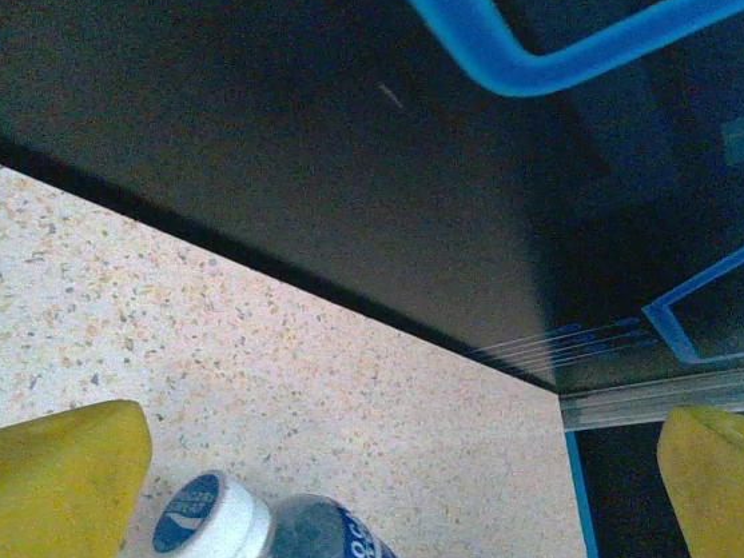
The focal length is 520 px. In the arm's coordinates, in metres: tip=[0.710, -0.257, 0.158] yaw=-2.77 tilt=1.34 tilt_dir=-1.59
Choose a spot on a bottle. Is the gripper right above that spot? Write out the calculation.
Bottle: pixel (213, 521)
Going straight down, the gripper lands at: (25, 498)
Error right in the image: about 0.032 m
Error up in the image: about -0.005 m
Image right, in the arm's axes = (cos(yaw), sin(yaw)) = (cos(-2.77), sin(-2.77)) = (-0.932, -0.363)
Image up, in the arm's axes = (-sin(yaw), cos(yaw)) = (0.363, -0.932)
Move = error right * image right + error up * image up = 0.032 * (-0.932, -0.363) + (-0.005) * (0.363, -0.932) = (-0.032, -0.007) m
New position = tip + move = (0.710, -0.257) + (-0.032, -0.007) = (0.678, -0.264) m
Length of the move = sqrt((-0.032)^2 + (-0.007)^2) = 0.033 m
Lined up (within 0.02 m)? 0.033 >= 0.02, so no
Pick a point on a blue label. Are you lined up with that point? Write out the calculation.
Blue label: pixel (189, 507)
Going straight down, the gripper lands at: (25, 498)
Error right in the image: about 0.033 m
Error up in the image: about -0.001 m
Image right, in the arm's axes = (cos(yaw), sin(yaw)) = (cos(-2.77), sin(-2.77)) = (-0.932, -0.363)
Image up, in the arm's axes = (-sin(yaw), cos(yaw)) = (0.363, -0.932)
Move = error right * image right + error up * image up = 0.033 * (-0.932, -0.363) + (-0.001) * (0.363, -0.932) = (-0.031, -0.011) m
New position = tip + move = (0.710, -0.257) + (-0.031, -0.011) = (0.679, -0.268) m
Length of the move = sqrt((-0.031)^2 + (-0.011)^2) = 0.033 m
Lined up (within 0.02 m)? 0.033 >= 0.02, so no
